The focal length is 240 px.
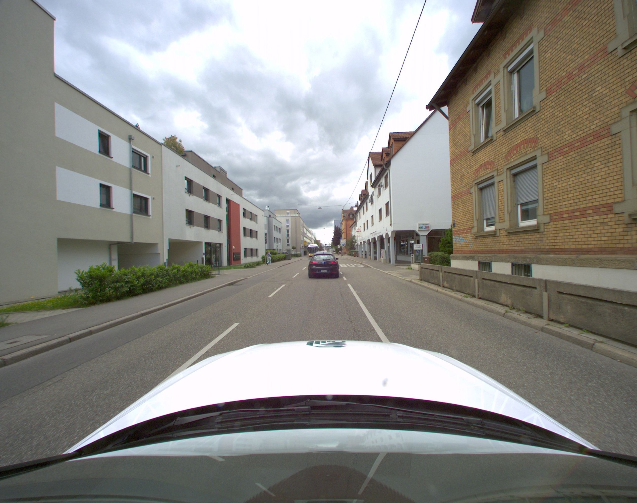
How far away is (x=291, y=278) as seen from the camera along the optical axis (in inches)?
524

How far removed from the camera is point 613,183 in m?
4.98

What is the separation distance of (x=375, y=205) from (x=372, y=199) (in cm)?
290

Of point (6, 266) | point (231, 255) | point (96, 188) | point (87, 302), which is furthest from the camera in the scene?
point (231, 255)

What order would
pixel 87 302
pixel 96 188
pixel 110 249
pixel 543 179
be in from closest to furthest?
pixel 543 179 < pixel 87 302 < pixel 96 188 < pixel 110 249

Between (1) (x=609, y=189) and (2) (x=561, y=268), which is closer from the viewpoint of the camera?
(1) (x=609, y=189)

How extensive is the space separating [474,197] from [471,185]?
0.53m

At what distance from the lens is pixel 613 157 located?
4.97 m

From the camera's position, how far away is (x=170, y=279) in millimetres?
11211

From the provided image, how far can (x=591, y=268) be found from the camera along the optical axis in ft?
17.6

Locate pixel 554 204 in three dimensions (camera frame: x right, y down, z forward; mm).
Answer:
(6096, -1191, 6270)

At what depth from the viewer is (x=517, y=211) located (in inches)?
304

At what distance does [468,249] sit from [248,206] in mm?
33049

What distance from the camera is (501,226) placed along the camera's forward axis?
26.8 feet

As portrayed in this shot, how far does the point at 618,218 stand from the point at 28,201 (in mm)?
18637

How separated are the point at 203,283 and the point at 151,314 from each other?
5.41m

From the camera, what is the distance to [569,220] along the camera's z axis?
589cm

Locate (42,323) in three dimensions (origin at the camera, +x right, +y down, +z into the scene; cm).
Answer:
(-632, 163, 537)

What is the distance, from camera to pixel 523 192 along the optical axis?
24.7ft

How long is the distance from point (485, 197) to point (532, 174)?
2097mm

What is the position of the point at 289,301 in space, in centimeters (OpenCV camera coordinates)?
(-102, 156, 736)

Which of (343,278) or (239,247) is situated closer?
(343,278)
